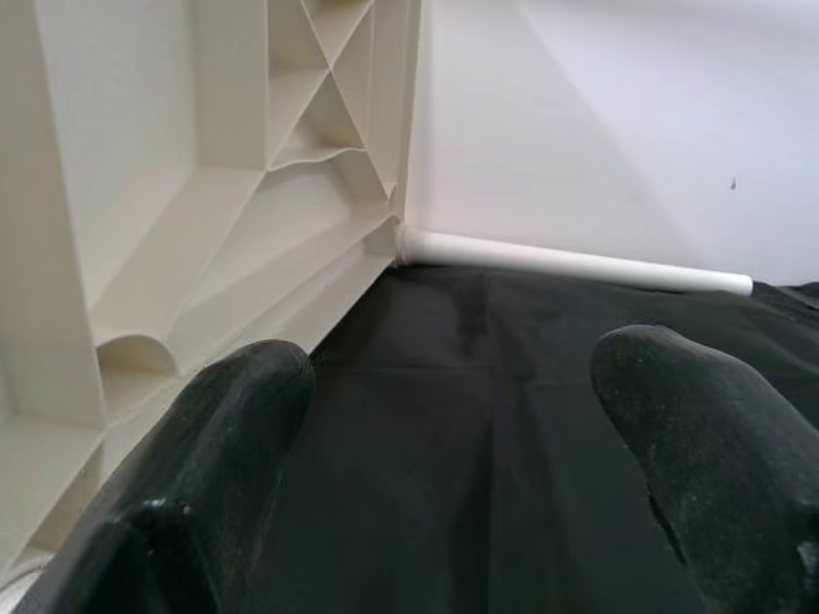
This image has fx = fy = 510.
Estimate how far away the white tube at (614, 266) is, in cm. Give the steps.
True size ≈ 36.4 cm
Edges: (401, 245), (751, 281)
Apparent size = √((751 - 401)² + (281 - 245)²) = 352 px
Distance from the camera = focal length × true size / apparent size = 510 × 36.4 / 352 = 52.7 cm
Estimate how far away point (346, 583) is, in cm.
16.6
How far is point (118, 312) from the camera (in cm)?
17.9
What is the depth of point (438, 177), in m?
0.582
